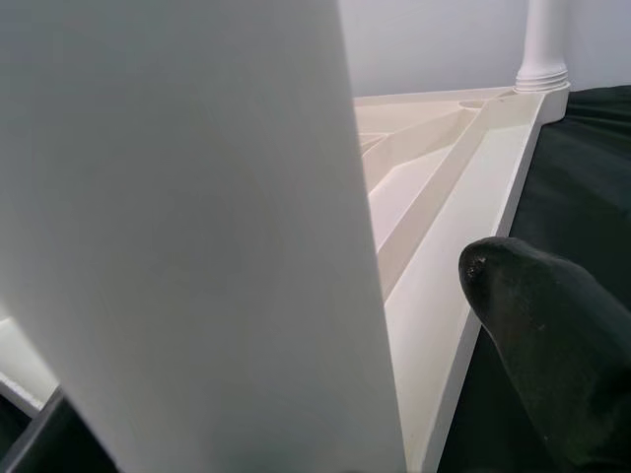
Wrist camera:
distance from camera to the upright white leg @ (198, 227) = 5.4 centimeters
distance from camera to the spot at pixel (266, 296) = 6.1 centimeters
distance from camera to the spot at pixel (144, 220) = 5.1 centimeters
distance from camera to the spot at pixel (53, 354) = 5.4 centimeters
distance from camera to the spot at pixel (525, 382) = 6.9 centimeters
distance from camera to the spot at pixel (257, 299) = 6.0 centimeters
